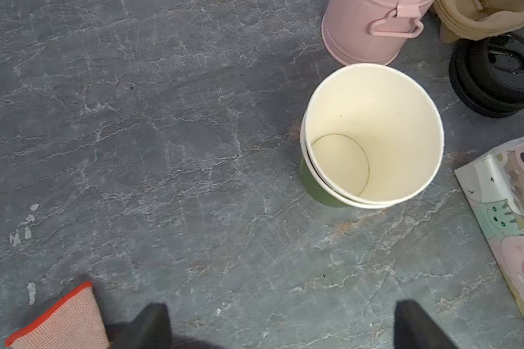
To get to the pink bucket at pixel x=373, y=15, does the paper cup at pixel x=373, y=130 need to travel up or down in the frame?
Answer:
up
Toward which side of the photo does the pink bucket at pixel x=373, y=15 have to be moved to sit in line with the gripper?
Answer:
left
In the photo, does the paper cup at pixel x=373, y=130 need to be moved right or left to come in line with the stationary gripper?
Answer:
left
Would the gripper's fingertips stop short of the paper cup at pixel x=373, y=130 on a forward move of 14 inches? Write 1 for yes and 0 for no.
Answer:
0
